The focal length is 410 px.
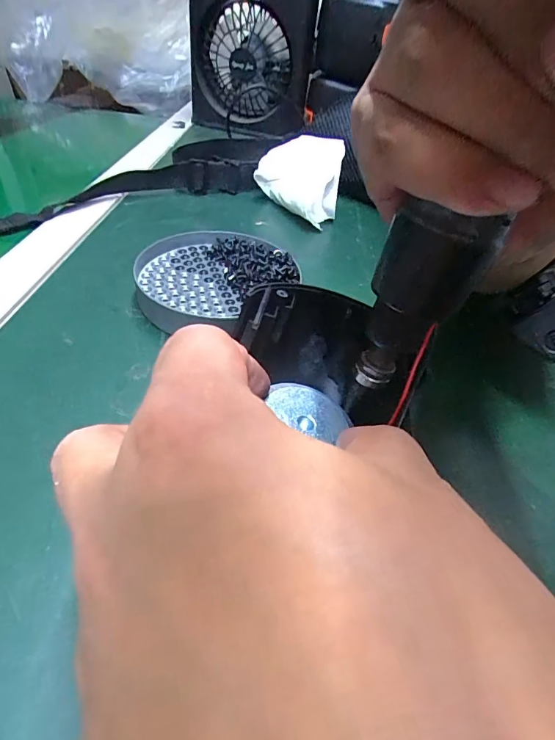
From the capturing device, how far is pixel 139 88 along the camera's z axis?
82.0 centimetres

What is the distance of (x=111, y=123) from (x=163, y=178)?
0.544m

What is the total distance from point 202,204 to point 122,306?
19.8 cm

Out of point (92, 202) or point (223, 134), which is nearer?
point (92, 202)

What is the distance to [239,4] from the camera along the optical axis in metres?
0.518

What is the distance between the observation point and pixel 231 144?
0.493 m

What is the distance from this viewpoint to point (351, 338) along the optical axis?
0.640ft

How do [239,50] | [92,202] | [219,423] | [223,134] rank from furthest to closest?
[223,134]
[239,50]
[92,202]
[219,423]

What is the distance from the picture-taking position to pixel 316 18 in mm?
518

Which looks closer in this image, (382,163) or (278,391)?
(382,163)

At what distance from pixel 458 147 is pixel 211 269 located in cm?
22.8

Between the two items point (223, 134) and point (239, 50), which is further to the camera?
point (223, 134)

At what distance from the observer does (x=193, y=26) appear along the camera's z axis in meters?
0.545

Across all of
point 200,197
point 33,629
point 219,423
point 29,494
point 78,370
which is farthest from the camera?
point 200,197

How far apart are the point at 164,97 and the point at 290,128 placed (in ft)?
1.218

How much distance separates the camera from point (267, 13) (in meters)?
0.515

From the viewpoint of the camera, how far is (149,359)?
9.54 inches

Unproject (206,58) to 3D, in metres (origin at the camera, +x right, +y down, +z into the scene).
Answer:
(-0.100, -0.442, 0.582)

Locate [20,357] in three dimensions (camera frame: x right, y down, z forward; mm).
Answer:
(-146, -7, 234)

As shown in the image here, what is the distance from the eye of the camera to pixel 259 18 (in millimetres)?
515

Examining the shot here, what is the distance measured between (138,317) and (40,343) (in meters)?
0.059

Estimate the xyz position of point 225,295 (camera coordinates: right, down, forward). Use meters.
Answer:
(-0.035, -0.051, 0.281)

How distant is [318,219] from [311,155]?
0.080 metres
